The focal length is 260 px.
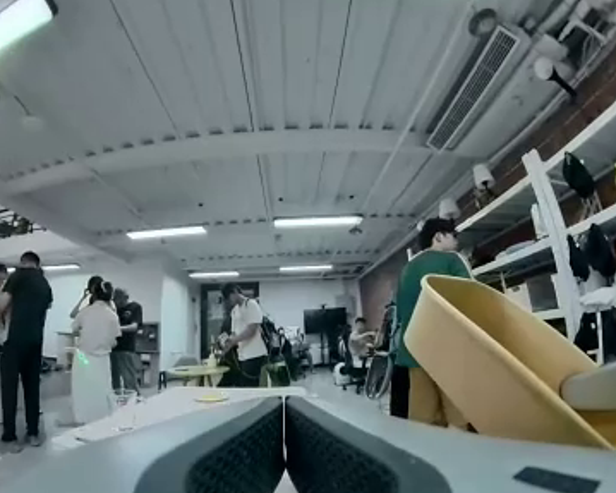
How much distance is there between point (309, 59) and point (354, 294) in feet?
17.078

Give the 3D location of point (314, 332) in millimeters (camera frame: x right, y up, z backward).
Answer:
(173, -1946, -5702)

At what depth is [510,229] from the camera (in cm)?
243.9

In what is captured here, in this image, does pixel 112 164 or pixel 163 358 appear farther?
pixel 163 358

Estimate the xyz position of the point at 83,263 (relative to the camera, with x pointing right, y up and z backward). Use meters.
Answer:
(-5.098, -0.291, -4.702)

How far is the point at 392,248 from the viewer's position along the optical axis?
5345mm

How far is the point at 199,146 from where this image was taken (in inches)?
94.13

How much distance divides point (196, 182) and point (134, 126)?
3.819ft

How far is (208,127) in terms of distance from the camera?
2354 millimetres

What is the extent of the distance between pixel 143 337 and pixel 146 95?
4733 mm

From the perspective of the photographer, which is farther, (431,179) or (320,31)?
(431,179)

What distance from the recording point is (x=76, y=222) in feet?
11.945

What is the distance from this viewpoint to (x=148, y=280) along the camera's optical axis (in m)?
4.940

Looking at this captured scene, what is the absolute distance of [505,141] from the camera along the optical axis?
233.2cm

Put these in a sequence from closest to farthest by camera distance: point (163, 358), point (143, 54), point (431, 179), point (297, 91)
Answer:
point (143, 54), point (297, 91), point (431, 179), point (163, 358)

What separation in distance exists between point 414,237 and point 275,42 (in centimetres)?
407.3

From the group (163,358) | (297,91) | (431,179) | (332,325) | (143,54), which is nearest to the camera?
(143,54)

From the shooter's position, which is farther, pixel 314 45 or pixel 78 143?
pixel 78 143

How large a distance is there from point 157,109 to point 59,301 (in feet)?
18.121

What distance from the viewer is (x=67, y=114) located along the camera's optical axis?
1.728 metres

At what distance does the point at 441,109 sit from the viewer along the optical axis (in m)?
2.307

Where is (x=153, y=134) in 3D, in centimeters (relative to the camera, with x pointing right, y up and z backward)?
(-153.1, 116.6, -229.1)

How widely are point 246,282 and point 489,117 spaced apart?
5.268 meters
